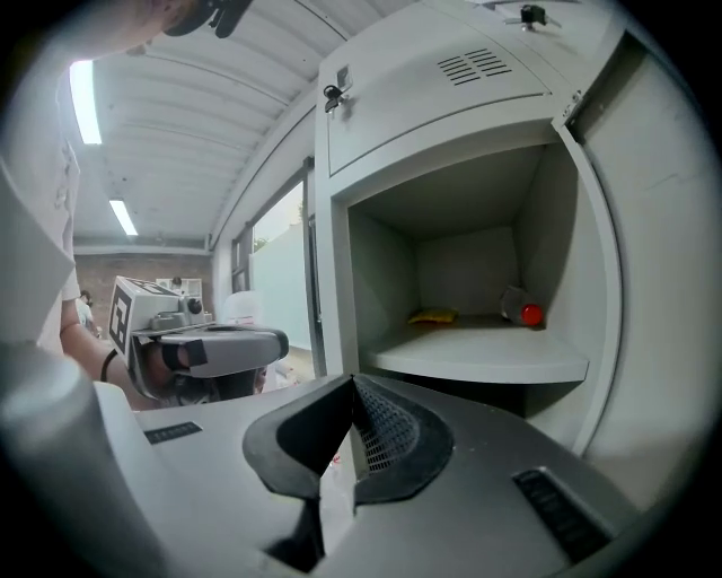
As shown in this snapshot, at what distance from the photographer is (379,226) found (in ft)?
1.14

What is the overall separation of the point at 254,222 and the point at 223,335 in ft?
9.49

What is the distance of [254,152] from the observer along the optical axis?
130.0cm

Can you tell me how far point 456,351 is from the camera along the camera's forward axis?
8.03 inches

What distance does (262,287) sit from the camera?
6.898 ft

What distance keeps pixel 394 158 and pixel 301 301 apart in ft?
5.05

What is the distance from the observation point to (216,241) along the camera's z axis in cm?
280.4

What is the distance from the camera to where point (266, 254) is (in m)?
2.02

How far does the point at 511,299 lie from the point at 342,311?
0.38 m

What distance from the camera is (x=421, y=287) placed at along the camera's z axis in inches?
20.95

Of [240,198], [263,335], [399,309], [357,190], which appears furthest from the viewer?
[240,198]

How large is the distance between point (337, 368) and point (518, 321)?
1.166ft

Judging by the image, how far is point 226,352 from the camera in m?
0.10

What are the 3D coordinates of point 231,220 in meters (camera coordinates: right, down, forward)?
(-2.102, -1.102, 2.288)

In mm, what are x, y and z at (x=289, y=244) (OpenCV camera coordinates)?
(-744, -457, 1673)

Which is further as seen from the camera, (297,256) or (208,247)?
(208,247)

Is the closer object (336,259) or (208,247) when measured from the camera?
(336,259)

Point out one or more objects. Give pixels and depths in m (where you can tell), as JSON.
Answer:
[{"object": "shelf", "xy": [480, 359], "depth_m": 0.167}, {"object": "red-capped bottle", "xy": [520, 309]}]
